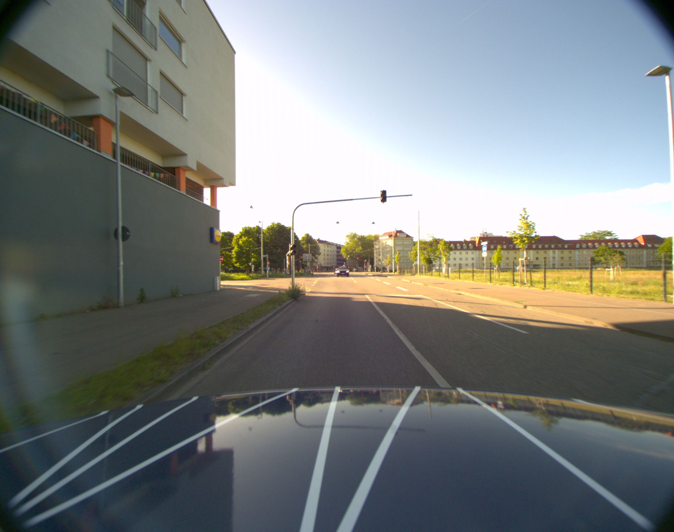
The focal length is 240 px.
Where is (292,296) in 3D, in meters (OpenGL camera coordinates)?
(-2.27, -1.37, -11.69)

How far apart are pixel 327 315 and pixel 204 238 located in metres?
11.0

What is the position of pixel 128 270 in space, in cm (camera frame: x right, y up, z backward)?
(-849, -7, -956)

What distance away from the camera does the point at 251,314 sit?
839 cm

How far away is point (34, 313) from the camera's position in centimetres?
665

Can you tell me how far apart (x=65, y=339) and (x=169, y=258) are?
23.3 ft

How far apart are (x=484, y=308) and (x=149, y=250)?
1479 centimetres

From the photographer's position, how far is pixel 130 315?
8.07m

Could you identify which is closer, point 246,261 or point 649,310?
point 649,310

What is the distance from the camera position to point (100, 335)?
18.9 feet

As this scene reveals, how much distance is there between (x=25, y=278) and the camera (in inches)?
255

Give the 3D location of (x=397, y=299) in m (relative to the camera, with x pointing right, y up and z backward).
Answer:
(3.02, -1.55, -12.01)

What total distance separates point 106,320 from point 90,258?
2510 millimetres

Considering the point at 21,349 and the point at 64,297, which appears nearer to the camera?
the point at 21,349

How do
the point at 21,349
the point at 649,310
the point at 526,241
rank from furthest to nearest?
the point at 526,241
the point at 649,310
the point at 21,349

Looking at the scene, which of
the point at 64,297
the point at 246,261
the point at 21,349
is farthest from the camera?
the point at 246,261

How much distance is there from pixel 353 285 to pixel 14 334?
699 inches

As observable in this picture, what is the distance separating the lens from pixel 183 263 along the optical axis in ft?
42.4

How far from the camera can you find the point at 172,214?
1207cm

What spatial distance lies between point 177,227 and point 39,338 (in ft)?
26.7

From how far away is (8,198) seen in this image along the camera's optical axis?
6161mm

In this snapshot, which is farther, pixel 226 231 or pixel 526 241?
pixel 226 231

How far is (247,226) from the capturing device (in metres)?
58.3
